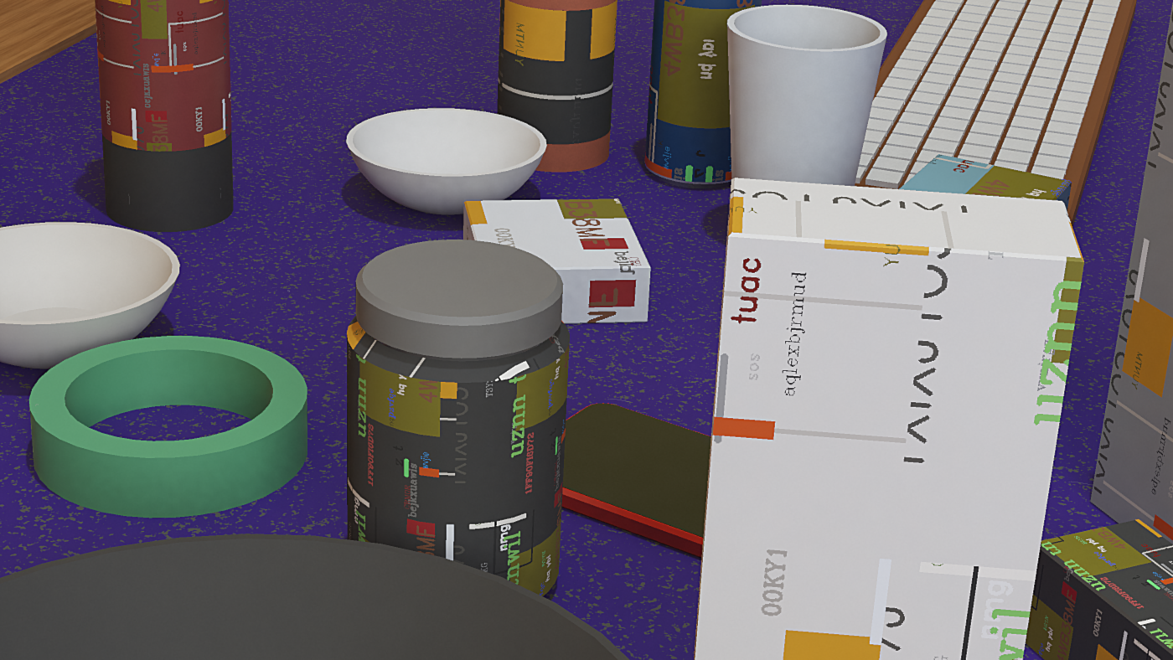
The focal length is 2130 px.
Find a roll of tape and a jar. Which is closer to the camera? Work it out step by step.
Roll of tape: pixel (174, 465), depth ≈ 74.5 cm
Jar: pixel (459, 407), depth ≈ 65.7 cm
Compare the depths: 65.7 < 74.5
Closer to the camera: jar
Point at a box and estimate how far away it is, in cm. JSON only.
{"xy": [575, 250], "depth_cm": 92.4}
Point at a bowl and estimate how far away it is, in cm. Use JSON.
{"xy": [77, 287], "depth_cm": 90.6}
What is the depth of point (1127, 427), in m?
0.767
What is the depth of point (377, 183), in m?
1.012
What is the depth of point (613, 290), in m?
0.915
